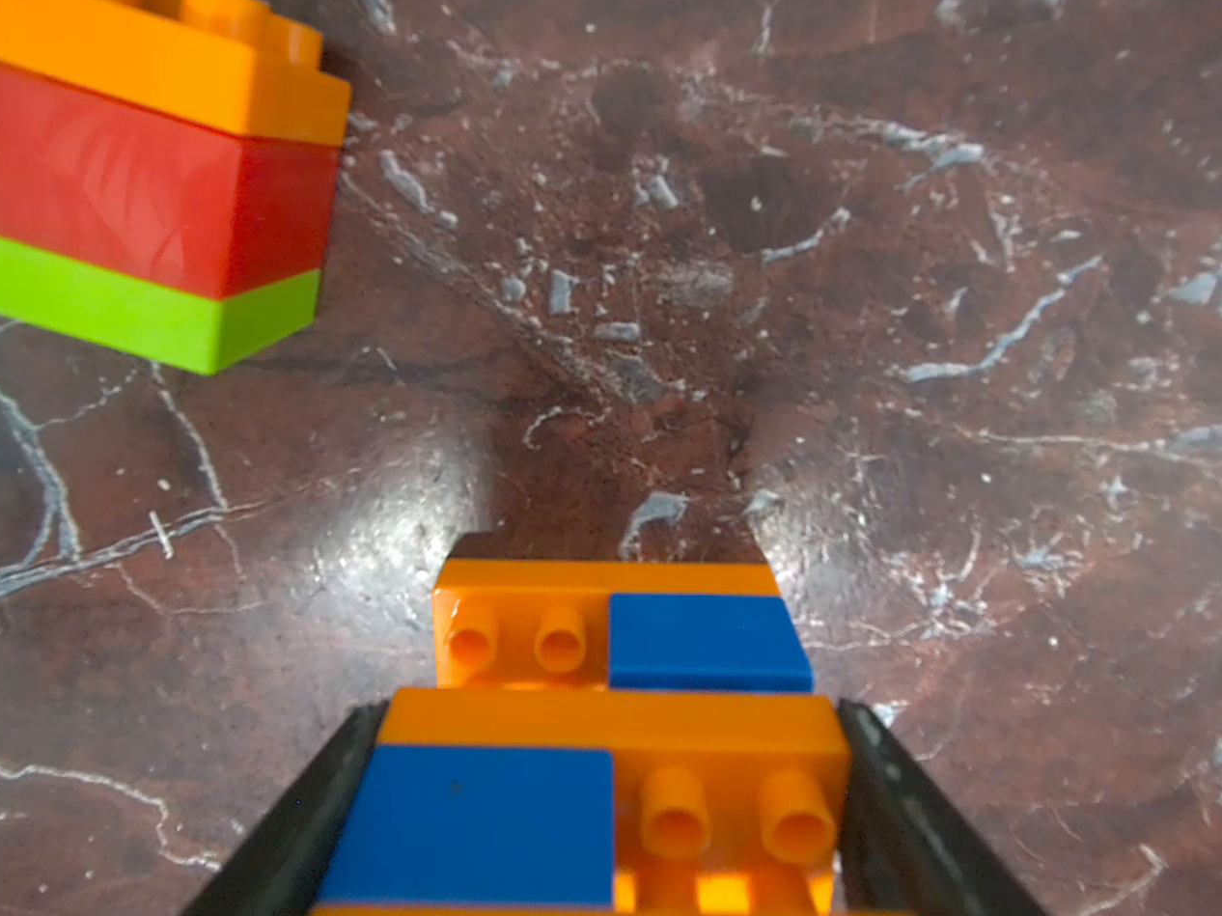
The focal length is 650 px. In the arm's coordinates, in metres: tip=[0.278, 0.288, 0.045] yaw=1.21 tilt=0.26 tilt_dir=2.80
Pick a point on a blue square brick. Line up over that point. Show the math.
Blue square brick: pixel (469, 827)
Where the gripper would land: (609, 736)
Error right in the picture ≈ -0.016 m
Error up in the picture ≈ 0.005 m (measured in the arm's xy plane; from this camera angle, the point appears below the landing spot)
Picture right, in the arm's axes = (cos(yaw), sin(yaw)) = (cos(1.21), sin(1.21)) = (0.353, 0.936)
Picture up, in the arm's axes = (-sin(yaw), cos(yaw)) = (-0.936, 0.353)
Move = error right · picture right + error up · picture up = -0.016 · (0.353, 0.936) + 0.005 · (-0.936, 0.353) = (-0.010, -0.013) m
Target = tip + move = (0.278, 0.288) + (-0.010, -0.013) = (0.268, 0.275) m
Length of the move = √((-0.010)² + (-0.013)²) = 0.016 m
Already lined up (within 0.02 m)? 0.016 < 0.02, so yes
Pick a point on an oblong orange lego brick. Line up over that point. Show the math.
Oblong orange lego brick: pixel (225, 68)
Where the gripper would land: (609, 736)
Error right in the picture ≈ -0.045 m
Error up in the picture ≈ 0.085 m
Picture right, in the arm's axes = (cos(yaw), sin(yaw)) = (cos(1.21), sin(1.21)) = (0.353, 0.936)
Picture up, in the arm's axes = (-sin(yaw), cos(yaw)) = (-0.936, 0.353)
Move = error right · picture right + error up · picture up = -0.045 · (0.353, 0.936) + 0.085 · (-0.936, 0.353) = (-0.095, -0.012) m
Target = tip + move = (0.278, 0.288) + (-0.095, -0.012) = (0.183, 0.276) m
Length of the move = √((-0.095)² + (-0.012)²) = 0.096 m
Already lined up (within 0.02 m)? 0.096 ≥ 0.02, so no
